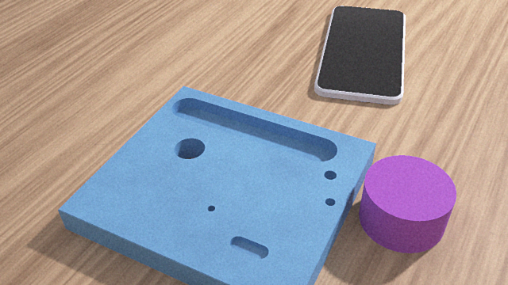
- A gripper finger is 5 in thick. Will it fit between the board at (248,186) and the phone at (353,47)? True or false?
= False.
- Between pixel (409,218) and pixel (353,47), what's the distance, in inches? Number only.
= 9
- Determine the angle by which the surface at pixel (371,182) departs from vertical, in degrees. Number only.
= 90
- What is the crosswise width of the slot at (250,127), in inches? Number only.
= 1
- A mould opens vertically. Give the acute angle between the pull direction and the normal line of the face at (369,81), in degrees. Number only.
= 0
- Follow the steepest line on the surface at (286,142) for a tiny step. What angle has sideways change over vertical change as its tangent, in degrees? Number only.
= 90
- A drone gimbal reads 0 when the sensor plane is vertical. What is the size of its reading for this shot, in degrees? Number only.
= 42
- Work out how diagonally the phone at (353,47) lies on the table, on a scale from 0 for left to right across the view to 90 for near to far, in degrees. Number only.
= 77
